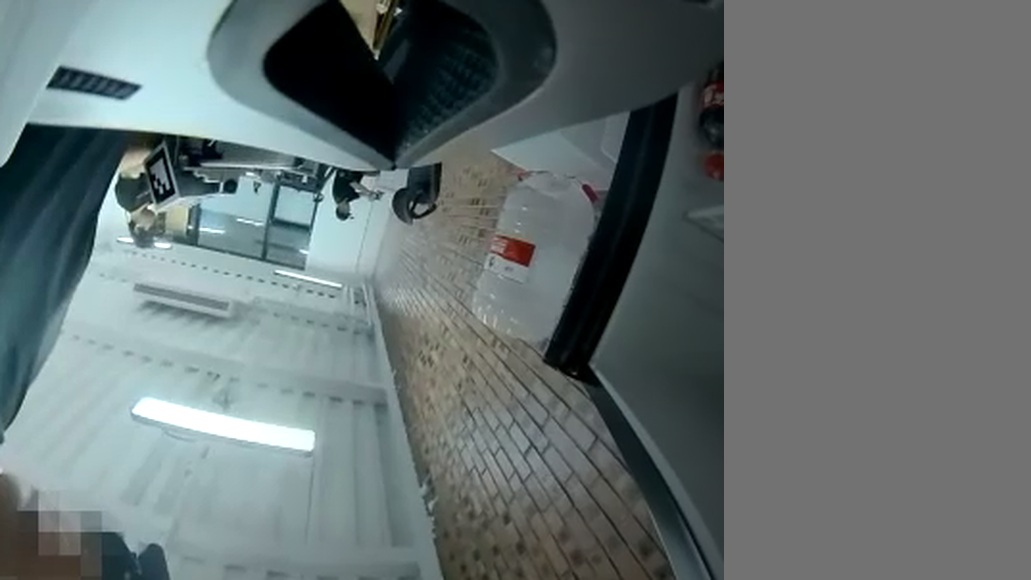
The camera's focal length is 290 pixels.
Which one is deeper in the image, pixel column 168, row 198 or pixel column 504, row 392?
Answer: Pixel column 504, row 392.
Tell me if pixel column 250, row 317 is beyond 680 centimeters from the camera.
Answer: No.
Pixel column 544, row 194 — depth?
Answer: 65.5 centimeters.
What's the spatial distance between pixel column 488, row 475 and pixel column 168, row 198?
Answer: 124.0 centimeters.
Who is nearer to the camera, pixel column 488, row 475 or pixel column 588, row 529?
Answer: Pixel column 588, row 529.
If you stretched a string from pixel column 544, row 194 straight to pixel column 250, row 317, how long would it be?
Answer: 412.0 centimeters.
